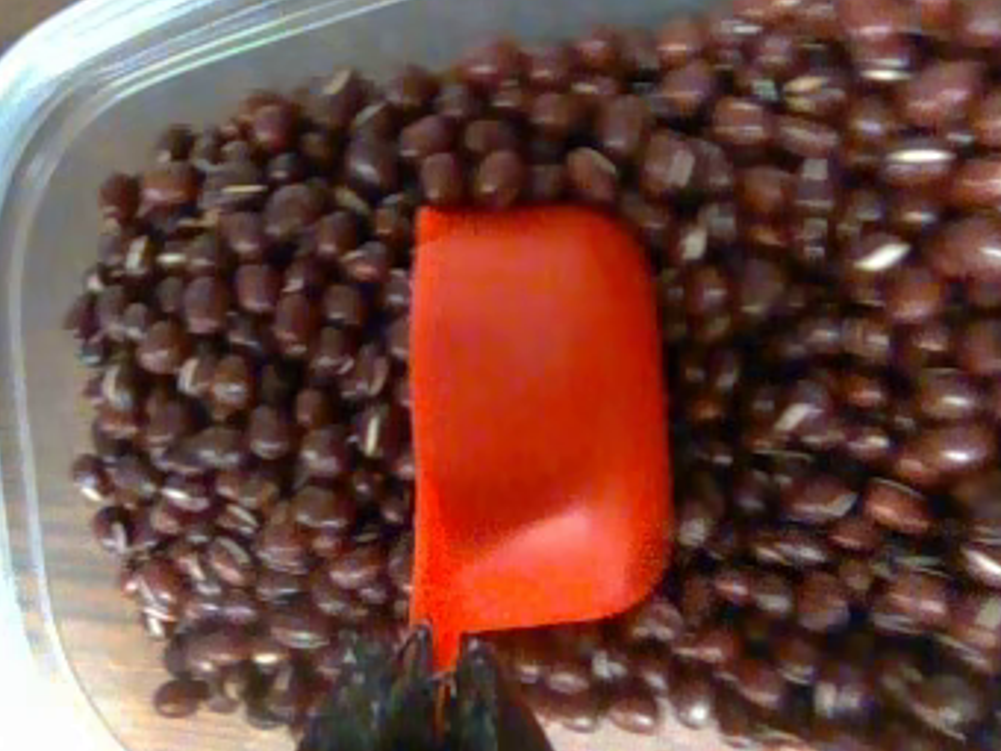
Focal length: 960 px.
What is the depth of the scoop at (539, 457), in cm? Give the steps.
Real size ≈ 4.8 cm
Edges: (537, 210), (542, 623)
Size in the image = √((542 - 537)² + (623 - 210)²) = 413 px
Depth = focal length × real size / size in the image = 960 × 4.8 / 413 = 11.2 cm
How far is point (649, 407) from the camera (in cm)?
10.8
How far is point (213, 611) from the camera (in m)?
0.140
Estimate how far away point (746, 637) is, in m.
0.118
